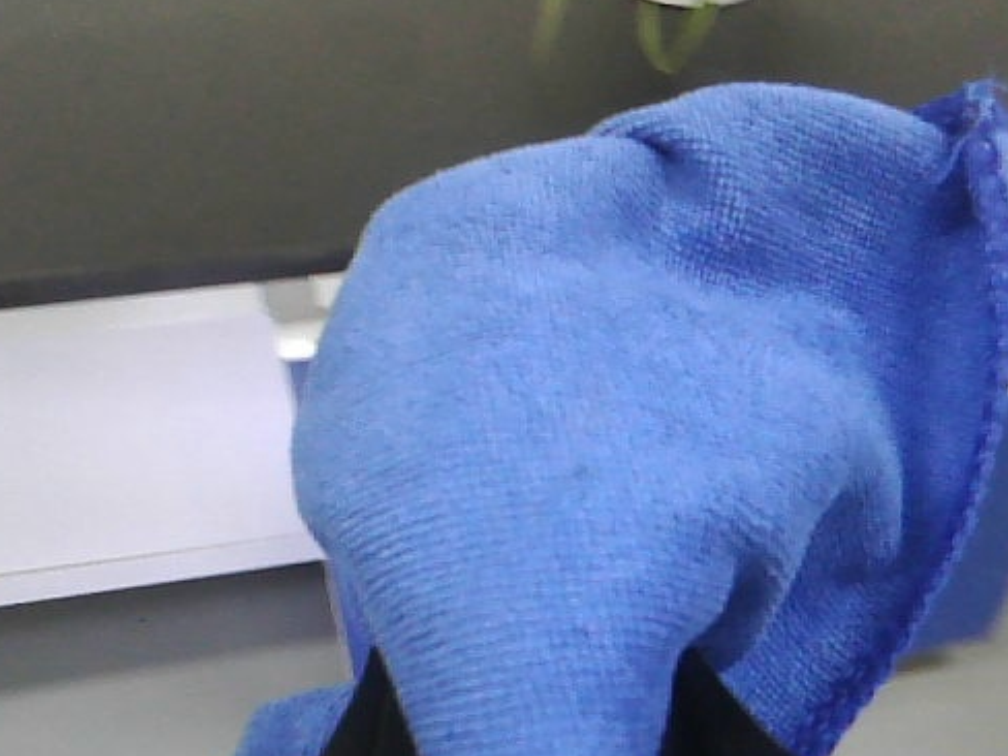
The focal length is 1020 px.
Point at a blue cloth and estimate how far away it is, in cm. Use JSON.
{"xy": [659, 379], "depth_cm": 11.3}
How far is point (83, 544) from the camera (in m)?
1.369
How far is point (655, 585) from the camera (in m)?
0.100
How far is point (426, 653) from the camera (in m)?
0.095
